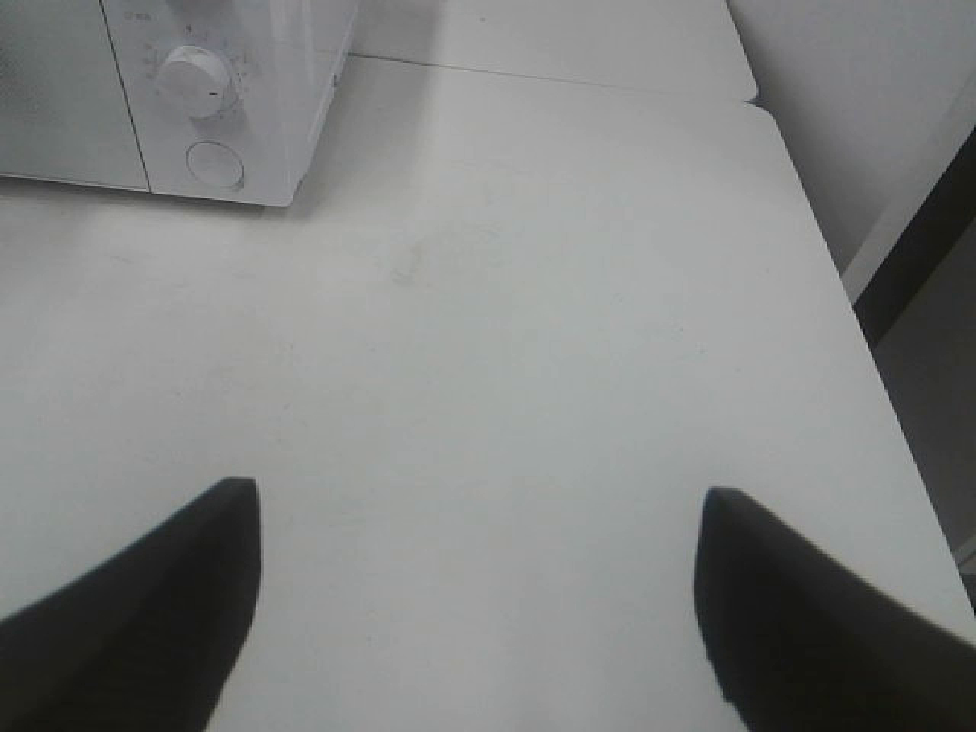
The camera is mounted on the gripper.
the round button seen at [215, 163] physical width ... 3 centimetres
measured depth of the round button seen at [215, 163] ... 49 centimetres
